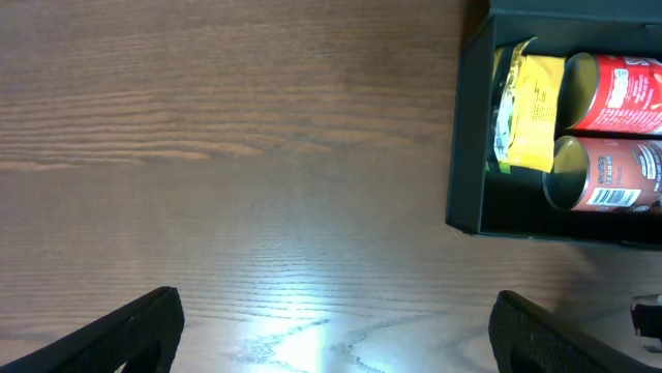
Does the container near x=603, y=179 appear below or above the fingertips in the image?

above

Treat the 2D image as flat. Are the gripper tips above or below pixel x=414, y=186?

below

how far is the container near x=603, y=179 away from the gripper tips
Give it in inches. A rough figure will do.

11 in

